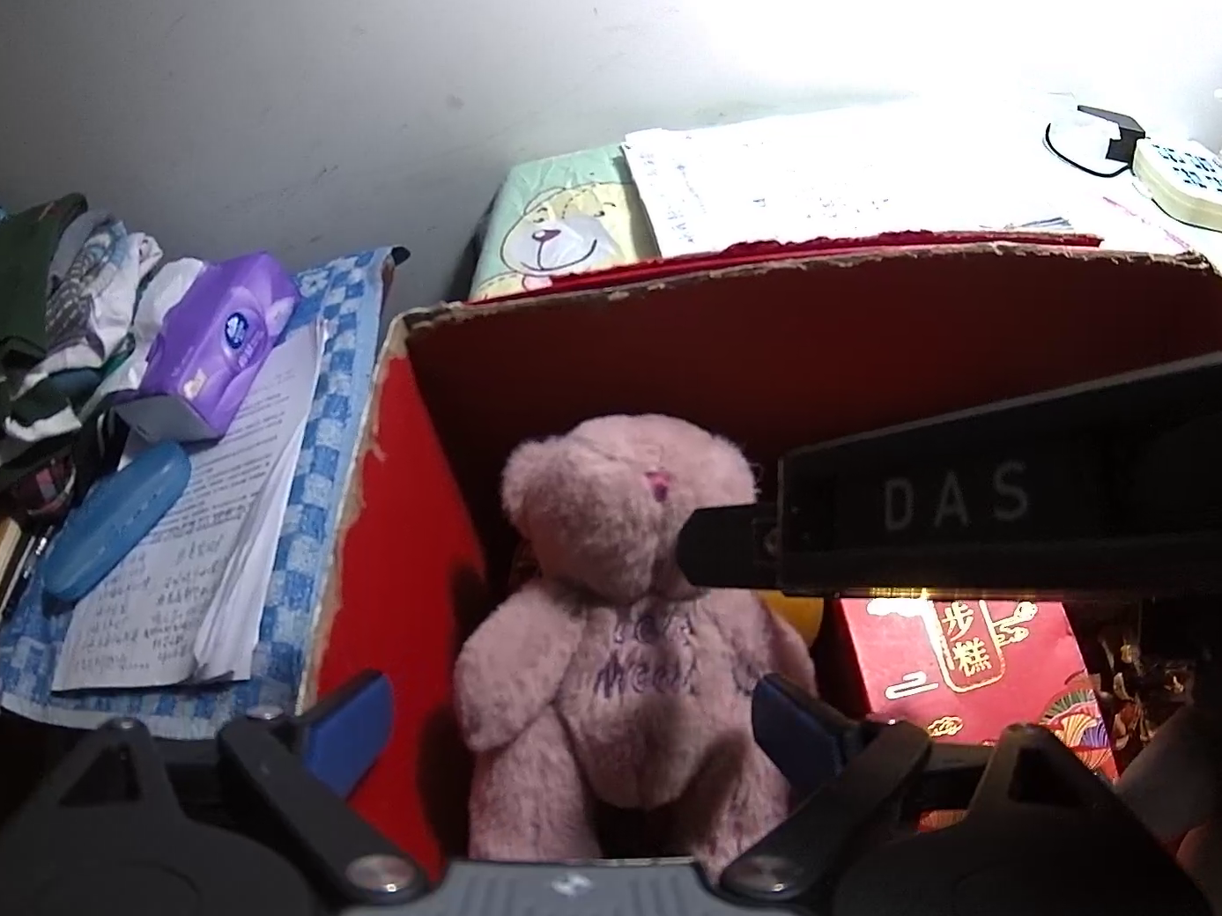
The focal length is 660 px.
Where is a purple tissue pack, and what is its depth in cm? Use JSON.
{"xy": [217, 347], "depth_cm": 40.5}
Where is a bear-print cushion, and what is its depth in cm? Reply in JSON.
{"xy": [556, 226], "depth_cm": 43.6}
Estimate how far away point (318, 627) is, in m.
0.14
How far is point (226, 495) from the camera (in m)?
0.39
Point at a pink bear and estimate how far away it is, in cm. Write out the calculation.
Position in the image: (626, 633)
Edges: (626, 809), (652, 414)
Span in pixels = sqrt((652 - 626)^2 + (809 - 414)^2) = 396 px
Real span: about 10.4 cm
Distance from the camera = focal length * real span / span in pixels = 660 * 10.4 / 396 = 17.3 cm
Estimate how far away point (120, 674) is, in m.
0.32
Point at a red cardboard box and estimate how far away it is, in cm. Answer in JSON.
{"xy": [372, 553], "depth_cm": 16.0}
